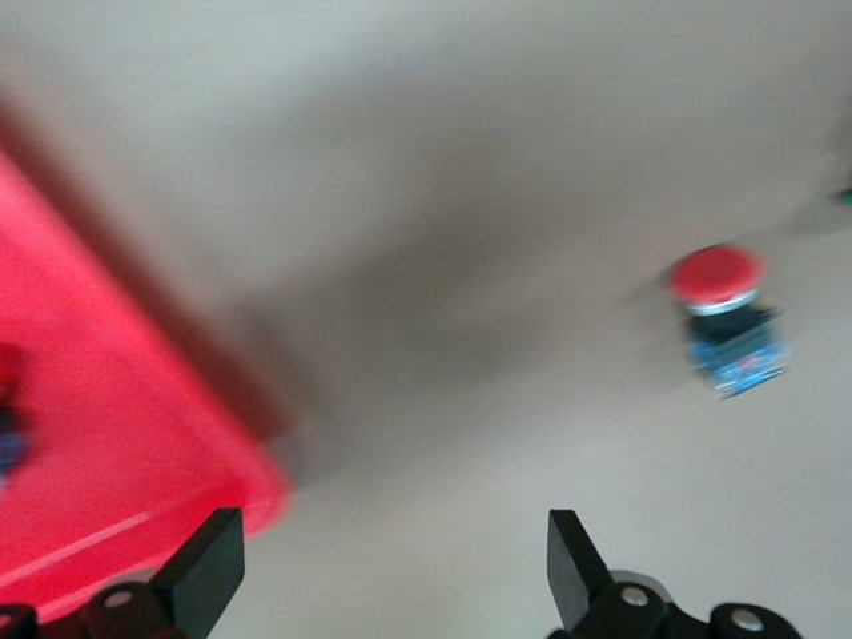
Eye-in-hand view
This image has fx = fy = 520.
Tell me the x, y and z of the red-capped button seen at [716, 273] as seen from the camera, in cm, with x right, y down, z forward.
(14.1, -2.5, 25.2)
